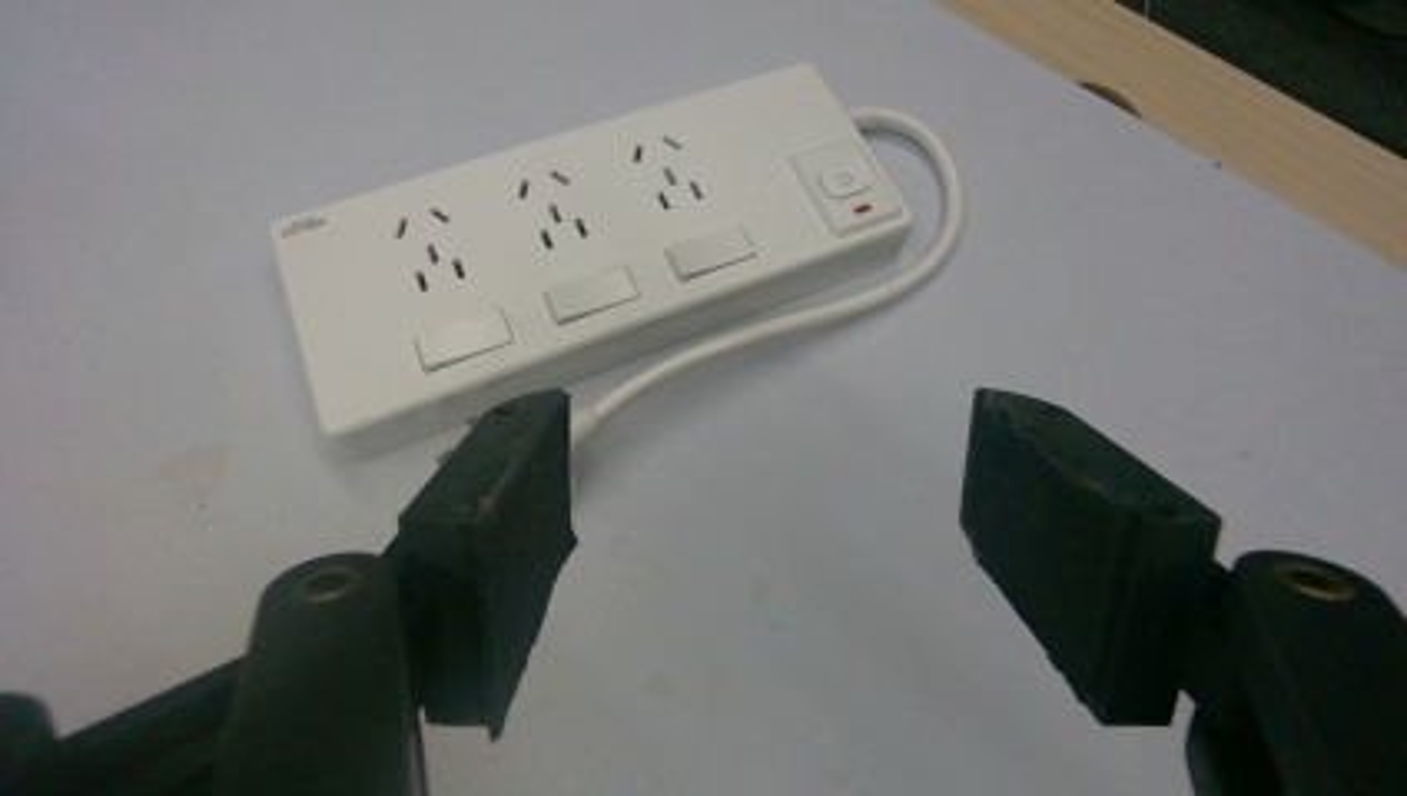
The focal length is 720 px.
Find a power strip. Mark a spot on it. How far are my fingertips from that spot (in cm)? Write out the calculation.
Where the fingertips would meet: pixel (759, 438), depth ≈ 11.2 cm
Power strip: pixel (519, 270), depth ≈ 24.6 cm
Forward = object depth − fingertip depth = 24.6 − 11.2 = 13.4 cm
Right of the fingertips ≈ -7.1 cm
Down from the fingertips ≈ -5.0 cm
Distance = √(forward² + right² + down²) = √(13.4² + (-7.1)² + (-5.0)²) = 16.0 cm
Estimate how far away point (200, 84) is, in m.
0.30
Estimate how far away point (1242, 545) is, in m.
0.24
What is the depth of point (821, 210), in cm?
25.8
